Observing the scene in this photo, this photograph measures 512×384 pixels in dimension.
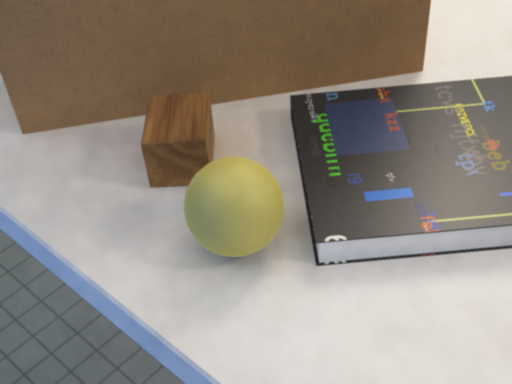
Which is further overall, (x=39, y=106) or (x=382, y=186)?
(x=39, y=106)

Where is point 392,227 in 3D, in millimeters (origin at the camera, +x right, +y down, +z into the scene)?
(76, 20, 398)

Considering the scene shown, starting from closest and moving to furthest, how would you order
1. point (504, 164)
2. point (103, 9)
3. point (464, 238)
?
1. point (464, 238)
2. point (504, 164)
3. point (103, 9)

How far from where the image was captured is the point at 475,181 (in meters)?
0.42

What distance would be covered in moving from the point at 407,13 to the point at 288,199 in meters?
0.17

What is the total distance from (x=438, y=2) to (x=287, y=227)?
0.30 meters

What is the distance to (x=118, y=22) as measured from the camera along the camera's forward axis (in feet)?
1.54

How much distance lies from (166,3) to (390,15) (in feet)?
0.52

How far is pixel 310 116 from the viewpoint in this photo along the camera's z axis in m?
0.48

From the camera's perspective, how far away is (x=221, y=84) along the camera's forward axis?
1.697 ft

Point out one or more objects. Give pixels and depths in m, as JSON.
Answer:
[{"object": "ball", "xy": [234, 206], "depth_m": 0.377}]

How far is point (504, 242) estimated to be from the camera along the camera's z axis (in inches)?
15.98

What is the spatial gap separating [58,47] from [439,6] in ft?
1.07

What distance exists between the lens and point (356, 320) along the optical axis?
14.87 inches

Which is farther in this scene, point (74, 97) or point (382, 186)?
point (74, 97)

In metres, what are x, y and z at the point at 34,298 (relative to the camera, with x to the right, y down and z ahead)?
(-0.434, 0.209, 1.400)

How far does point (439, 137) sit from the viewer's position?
453 mm

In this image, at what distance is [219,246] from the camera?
1.274 feet
